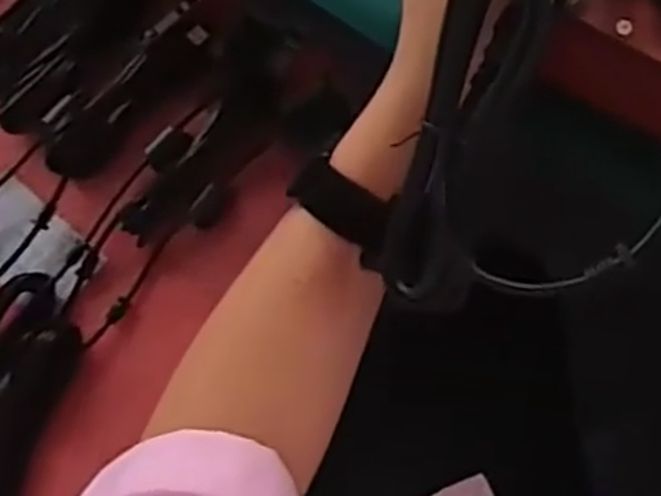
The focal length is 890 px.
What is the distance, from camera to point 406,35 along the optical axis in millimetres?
374

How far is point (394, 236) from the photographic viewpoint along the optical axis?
1.153 ft

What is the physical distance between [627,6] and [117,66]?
43.5 centimetres

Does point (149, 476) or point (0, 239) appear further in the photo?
point (0, 239)

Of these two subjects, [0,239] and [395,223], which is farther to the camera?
[0,239]

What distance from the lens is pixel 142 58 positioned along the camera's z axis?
25.50 inches

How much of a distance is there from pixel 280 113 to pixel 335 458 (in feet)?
0.920

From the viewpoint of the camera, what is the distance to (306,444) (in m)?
0.394

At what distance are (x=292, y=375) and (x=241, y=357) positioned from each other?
22mm

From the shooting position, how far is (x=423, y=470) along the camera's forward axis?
2.449ft

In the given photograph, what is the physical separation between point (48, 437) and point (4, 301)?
9.5 centimetres

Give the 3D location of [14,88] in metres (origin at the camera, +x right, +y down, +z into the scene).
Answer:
(-0.224, -0.115, 0.663)

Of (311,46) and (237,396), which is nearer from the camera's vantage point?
(237,396)

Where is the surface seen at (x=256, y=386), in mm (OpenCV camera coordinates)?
(-29, 56, 380)

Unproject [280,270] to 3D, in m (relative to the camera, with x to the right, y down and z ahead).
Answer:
(-0.020, 0.009, 0.377)

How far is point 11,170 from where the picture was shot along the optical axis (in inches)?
26.05

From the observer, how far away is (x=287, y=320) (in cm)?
37.7

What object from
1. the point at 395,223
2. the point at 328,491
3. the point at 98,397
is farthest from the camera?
the point at 328,491

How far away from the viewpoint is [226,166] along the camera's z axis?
0.654m

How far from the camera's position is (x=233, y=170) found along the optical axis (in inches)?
25.84

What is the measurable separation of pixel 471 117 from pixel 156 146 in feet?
1.230

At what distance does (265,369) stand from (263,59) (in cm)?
34.7

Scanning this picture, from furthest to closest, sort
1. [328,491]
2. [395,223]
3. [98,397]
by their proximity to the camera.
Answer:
[328,491]
[98,397]
[395,223]
